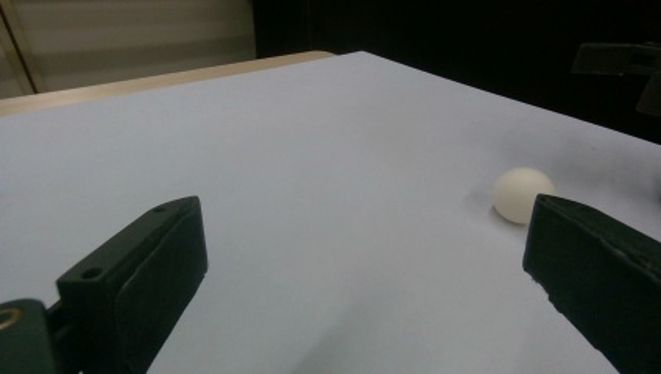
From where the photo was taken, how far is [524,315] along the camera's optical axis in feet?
0.607

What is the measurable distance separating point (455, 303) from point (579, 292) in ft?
0.420

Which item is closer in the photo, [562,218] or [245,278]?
[562,218]

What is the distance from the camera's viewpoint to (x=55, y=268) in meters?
0.177

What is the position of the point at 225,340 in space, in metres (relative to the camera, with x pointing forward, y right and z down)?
(0.156, -0.049, 0.071)

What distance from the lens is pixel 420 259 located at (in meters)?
0.211

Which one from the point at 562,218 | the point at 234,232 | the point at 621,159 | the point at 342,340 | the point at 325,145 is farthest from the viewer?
the point at 621,159

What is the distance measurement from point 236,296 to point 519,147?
0.326 m

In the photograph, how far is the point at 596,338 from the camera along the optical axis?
6.5 centimetres

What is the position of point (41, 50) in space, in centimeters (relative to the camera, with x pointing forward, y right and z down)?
(114.2, -98.4, -46.5)

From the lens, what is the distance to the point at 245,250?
202 millimetres

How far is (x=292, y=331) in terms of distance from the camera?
16.4 centimetres

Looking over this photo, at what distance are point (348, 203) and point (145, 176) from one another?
150 millimetres

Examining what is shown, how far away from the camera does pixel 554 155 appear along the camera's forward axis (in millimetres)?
351

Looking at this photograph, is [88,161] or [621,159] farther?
[621,159]

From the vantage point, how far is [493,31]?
2.558ft

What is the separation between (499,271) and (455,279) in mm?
32

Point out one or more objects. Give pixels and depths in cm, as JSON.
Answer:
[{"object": "egg", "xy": [521, 194], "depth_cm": 22.8}]
